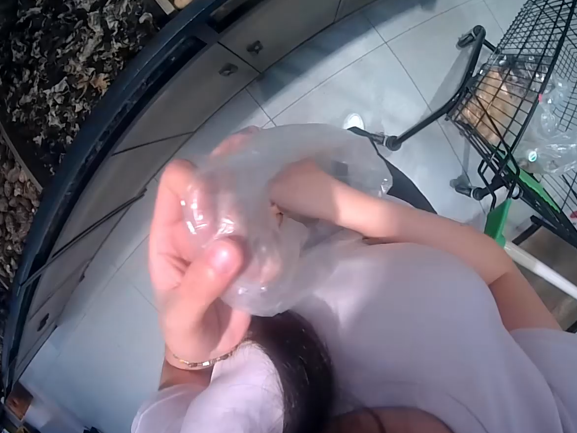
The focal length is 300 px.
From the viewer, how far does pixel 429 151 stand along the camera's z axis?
3.949 feet

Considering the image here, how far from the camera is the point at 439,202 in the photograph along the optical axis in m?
1.264

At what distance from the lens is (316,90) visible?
1160 millimetres

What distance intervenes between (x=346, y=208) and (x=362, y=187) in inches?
2.42

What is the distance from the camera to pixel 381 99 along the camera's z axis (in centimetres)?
114.4

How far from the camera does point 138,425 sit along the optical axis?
0.219m

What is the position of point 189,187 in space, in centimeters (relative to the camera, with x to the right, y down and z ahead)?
(-4.2, -1.2, 12.2)

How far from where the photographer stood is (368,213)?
0.839 feet

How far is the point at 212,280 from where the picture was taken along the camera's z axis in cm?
12.4

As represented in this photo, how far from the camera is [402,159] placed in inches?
47.30

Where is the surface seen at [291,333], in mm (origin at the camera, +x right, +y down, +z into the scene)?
(1, 67, 165)

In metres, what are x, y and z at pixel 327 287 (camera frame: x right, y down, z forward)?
(0.026, 0.049, 0.205)

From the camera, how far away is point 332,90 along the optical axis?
1152mm
